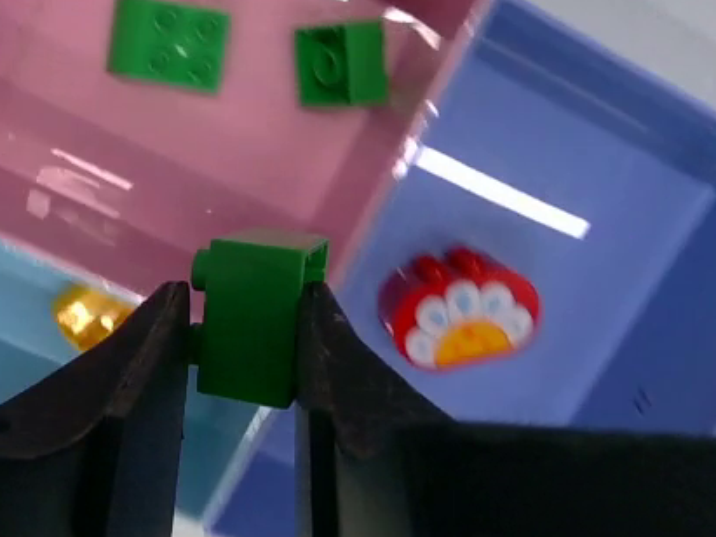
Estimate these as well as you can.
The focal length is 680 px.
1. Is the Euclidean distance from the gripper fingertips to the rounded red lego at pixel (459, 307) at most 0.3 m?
yes
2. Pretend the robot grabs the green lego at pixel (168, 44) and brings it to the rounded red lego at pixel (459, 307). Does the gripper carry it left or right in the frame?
right
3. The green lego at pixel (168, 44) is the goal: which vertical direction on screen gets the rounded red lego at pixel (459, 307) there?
up
